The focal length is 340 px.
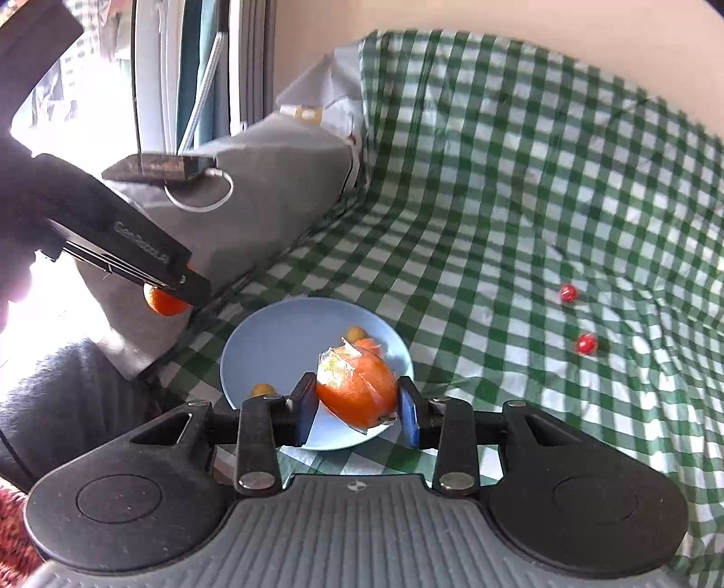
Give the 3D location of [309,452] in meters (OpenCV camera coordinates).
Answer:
(-0.046, 0.138, 0.290)

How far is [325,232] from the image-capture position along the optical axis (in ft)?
1.937

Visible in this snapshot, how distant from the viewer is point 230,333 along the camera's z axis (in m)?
0.381

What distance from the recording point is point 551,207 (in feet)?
1.961

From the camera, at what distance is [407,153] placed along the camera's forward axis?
2.205ft

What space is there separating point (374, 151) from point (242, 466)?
2.322 feet

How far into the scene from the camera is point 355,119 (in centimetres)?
64.6

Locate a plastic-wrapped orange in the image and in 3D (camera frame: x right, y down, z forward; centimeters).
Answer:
[358,391], at (-0.1, 3.2, 12.1)

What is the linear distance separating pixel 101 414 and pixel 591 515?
329mm

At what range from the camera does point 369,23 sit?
696 millimetres

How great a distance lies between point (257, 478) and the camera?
58 mm

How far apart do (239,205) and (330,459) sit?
0.314 metres

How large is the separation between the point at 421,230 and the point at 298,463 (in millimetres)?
489

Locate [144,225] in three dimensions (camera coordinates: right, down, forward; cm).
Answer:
(-8.2, -3.0, 10.8)

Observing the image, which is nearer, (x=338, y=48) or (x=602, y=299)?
(x=602, y=299)

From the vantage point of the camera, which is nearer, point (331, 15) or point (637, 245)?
point (637, 245)

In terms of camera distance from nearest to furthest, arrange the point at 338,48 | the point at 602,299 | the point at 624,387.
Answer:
the point at 624,387
the point at 602,299
the point at 338,48

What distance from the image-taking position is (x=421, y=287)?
1.648 ft
